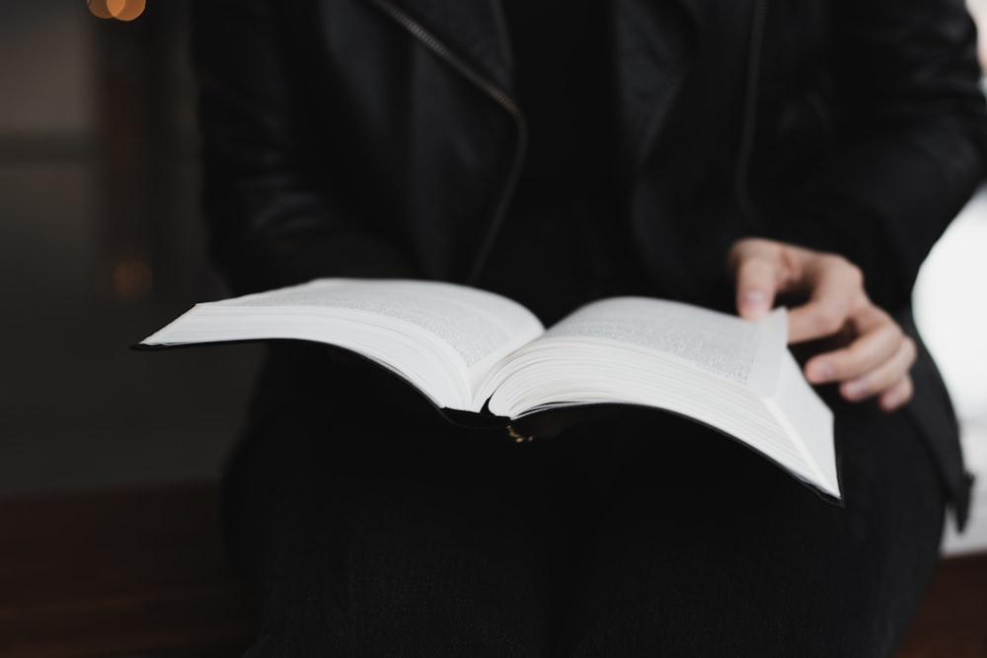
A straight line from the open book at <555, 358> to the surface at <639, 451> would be 5.6 inches long.
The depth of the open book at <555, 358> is 22.0 inches.
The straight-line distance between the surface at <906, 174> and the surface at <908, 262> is 2.0 inches.
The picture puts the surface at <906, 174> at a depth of 30.9 inches.
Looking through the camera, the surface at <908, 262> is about 30.5 inches away.
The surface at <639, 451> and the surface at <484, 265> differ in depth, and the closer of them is the surface at <639, 451>.
